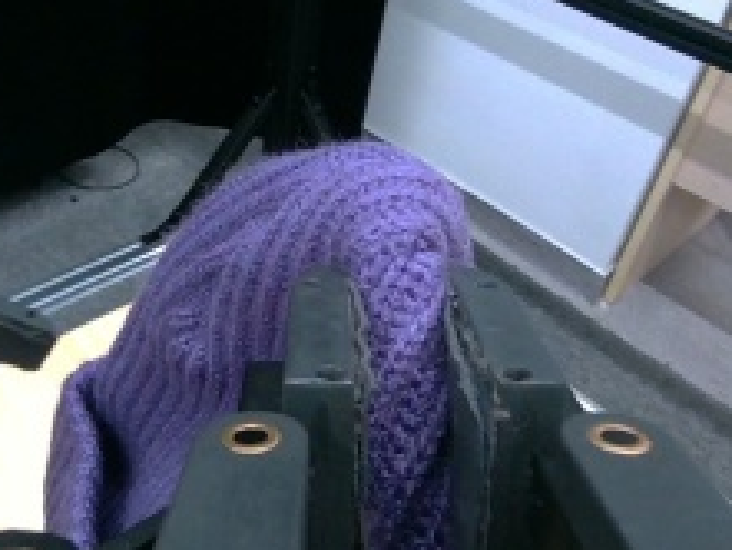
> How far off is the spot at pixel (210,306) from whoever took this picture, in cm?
~14.9 centimetres
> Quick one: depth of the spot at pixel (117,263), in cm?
~149.0 centimetres
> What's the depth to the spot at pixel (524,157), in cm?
~156.3 centimetres
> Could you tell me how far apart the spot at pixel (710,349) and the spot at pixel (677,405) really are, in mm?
~193 millimetres
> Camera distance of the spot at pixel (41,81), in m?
~1.456 metres
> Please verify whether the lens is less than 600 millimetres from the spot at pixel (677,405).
nope
